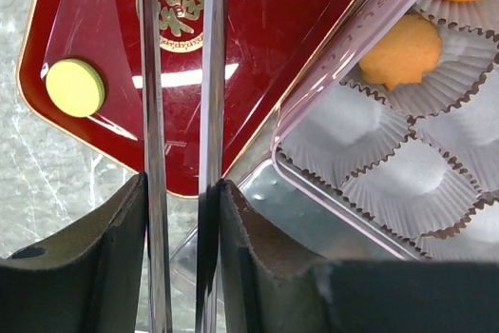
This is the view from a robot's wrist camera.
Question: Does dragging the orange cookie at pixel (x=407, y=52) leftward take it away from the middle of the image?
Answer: no

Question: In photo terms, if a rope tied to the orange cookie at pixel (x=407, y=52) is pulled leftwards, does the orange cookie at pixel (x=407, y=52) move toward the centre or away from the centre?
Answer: toward the centre

